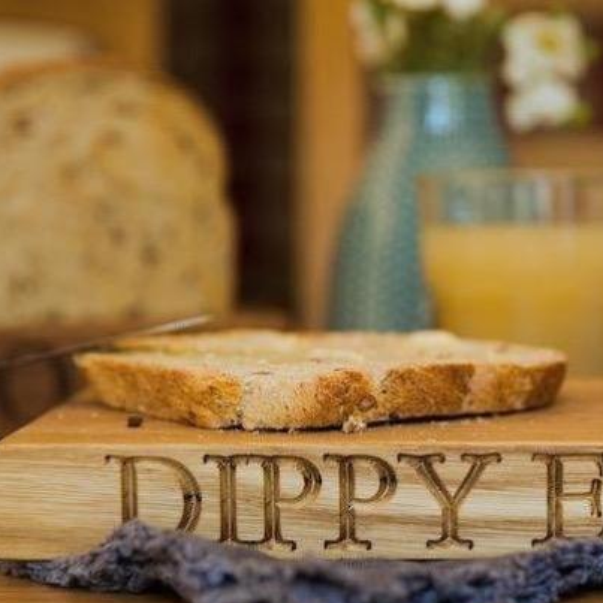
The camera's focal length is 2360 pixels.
Please estimate how far the wooden serving board near (467, 484) lies from the teal ceramic vase near (391, 193). A rough figure will do. Say it as you would aloud. Answer: three hundred seventy-eight millimetres
Please estimate how far the drinking glass near (543, 256) lies from the slice of toast near (319, 376). A rough figure will do. Say it as you would aloud. Answer: two hundred fifty-nine millimetres
Please estimate how far the surface at (258, 578) lies from the surface at (454, 522). A rough figure will do. Say it as you would aloud. Answer: sixty-nine millimetres
Please estimate how far the surface at (509, 232) lies from the surface at (341, 499). A rough figure will do. Say it as you would aloud. Answer: two hundred eighty-two millimetres
I'd like to know how much farther the drinking glass near (543, 256) is than the slice of toast near (319, 376) from where the camera is. A rough figure will do. Say it as you would aloud. Answer: two hundred forty-seven millimetres
Depth of the wooden serving board from the viewer? A rough figure will do. Say it as you would aloud. Answer: five hundred eighty-three millimetres
Please report how much more distance separates the camera from the teal ceramic vase near (391, 193) than from the surface at (341, 499). A rough figure will do. Say it as you would aloud. Answer: three hundred sixty-four millimetres
